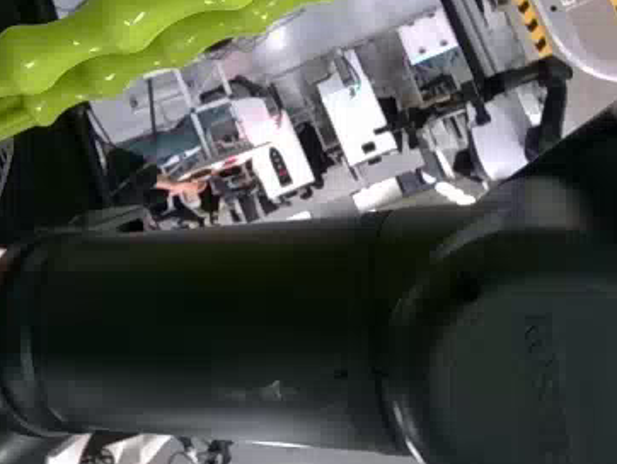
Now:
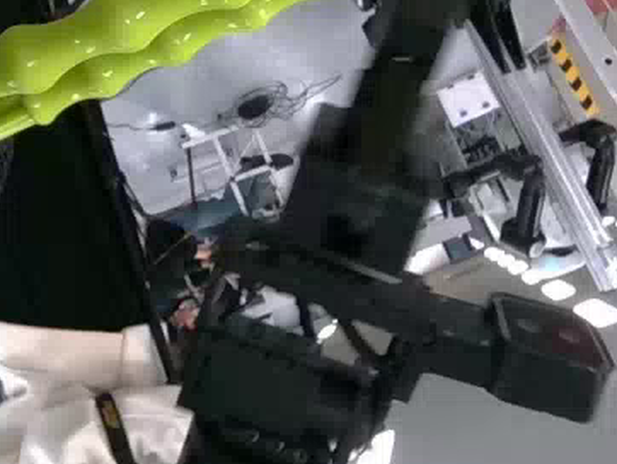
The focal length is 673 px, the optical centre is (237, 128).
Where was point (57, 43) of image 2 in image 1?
moved
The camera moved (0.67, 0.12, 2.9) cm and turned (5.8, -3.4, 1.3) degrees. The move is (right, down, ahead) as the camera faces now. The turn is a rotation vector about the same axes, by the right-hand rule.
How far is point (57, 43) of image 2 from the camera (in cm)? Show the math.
Match in image 1: it moved, so can't triangulate
Depth ≈ 14.3 cm
